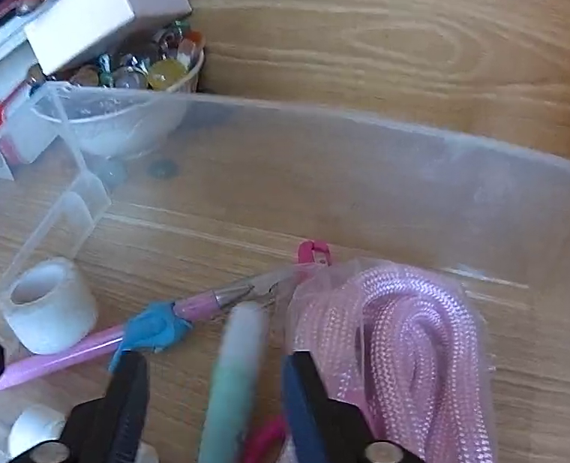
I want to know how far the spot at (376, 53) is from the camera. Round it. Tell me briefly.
I'd say 26 centimeters.
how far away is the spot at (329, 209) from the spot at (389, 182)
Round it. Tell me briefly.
I get 3 centimeters.
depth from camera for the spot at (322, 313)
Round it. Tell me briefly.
16 centimeters, roughly.
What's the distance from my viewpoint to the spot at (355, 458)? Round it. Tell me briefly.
I'd estimate 8 centimeters.
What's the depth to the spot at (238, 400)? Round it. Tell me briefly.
Roughly 16 centimeters.
